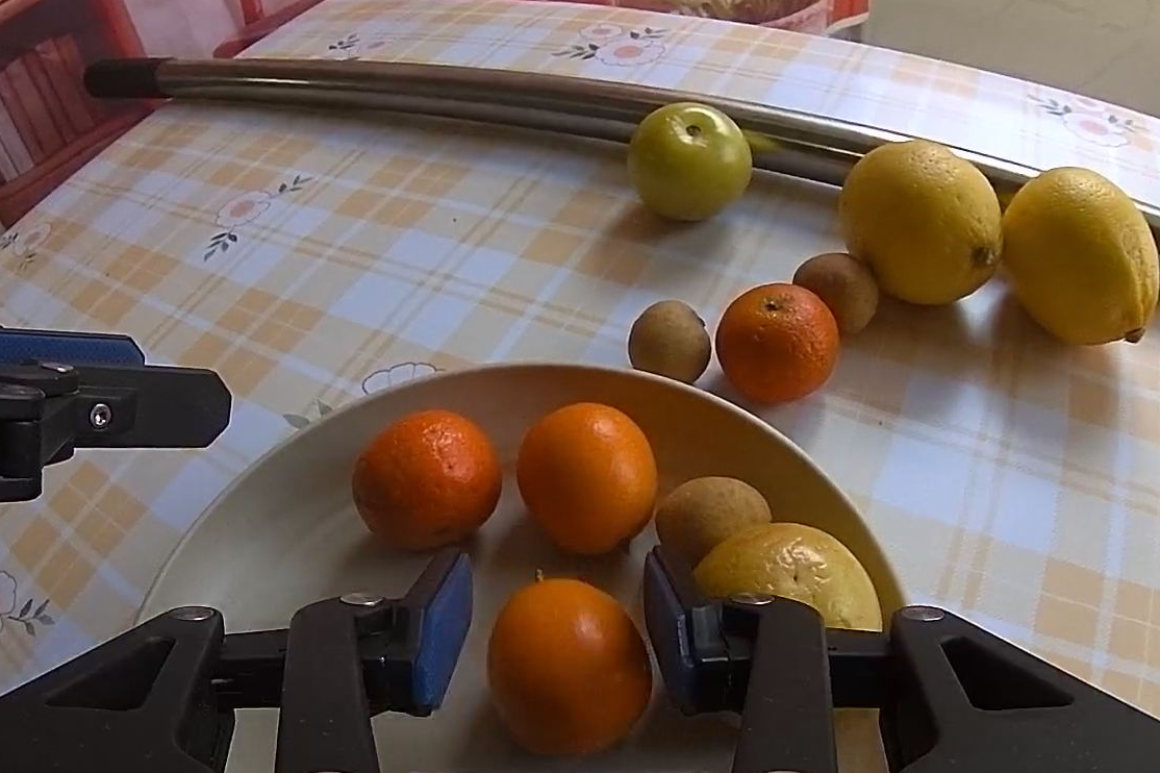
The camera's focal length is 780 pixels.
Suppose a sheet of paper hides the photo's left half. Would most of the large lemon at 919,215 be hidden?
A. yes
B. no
B
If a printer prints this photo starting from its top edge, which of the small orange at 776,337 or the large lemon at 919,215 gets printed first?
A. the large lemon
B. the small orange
A
